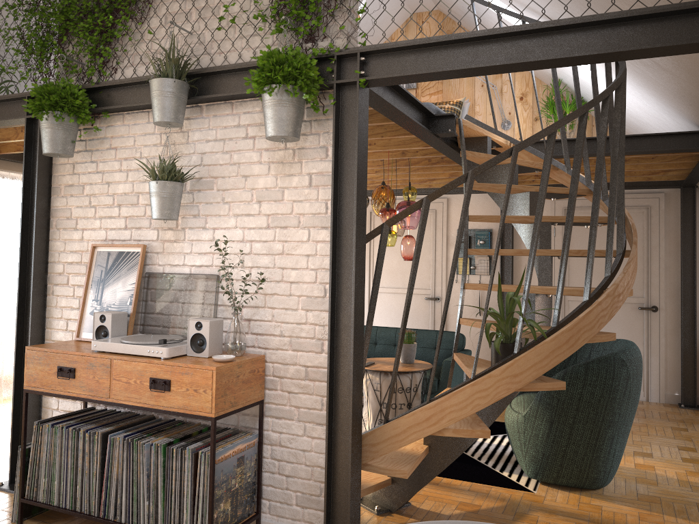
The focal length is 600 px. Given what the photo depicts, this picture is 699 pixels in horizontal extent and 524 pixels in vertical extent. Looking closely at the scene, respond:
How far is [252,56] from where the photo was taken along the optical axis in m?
2.96

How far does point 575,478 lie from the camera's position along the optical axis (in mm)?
3920

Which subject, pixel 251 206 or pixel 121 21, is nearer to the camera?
pixel 251 206

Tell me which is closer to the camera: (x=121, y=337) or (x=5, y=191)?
(x=121, y=337)

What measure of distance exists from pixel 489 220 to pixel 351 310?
59.0 inches

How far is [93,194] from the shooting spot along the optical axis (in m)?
3.78

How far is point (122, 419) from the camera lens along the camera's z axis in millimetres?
3345

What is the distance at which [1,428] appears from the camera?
510 centimetres

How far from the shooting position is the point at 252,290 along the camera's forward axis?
327 cm

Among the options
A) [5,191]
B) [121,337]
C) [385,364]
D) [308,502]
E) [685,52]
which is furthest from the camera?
[5,191]

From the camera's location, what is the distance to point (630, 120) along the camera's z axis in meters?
5.92

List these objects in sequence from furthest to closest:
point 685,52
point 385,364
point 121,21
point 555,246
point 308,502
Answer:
point 555,246, point 385,364, point 121,21, point 308,502, point 685,52

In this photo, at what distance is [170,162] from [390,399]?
72.4 inches

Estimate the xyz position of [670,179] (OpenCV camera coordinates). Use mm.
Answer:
(3306, -582, 6227)

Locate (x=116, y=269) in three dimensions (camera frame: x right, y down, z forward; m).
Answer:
(-1.38, 0.20, 3.59)

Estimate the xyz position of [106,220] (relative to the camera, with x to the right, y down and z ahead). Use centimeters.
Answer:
(-150, -10, 372)

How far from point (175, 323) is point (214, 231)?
568 mm

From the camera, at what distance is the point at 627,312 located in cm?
679

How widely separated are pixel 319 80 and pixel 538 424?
2.64 m

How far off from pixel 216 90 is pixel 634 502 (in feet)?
11.7

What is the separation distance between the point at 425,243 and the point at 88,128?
15.8ft

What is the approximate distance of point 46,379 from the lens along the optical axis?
10.6 feet

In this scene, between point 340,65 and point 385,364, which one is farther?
point 385,364
